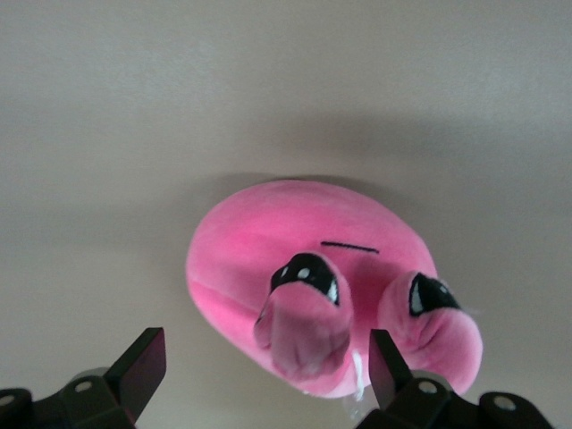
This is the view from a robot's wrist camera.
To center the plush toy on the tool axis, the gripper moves 2 cm right and 3 cm up.
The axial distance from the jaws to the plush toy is 3 cm.
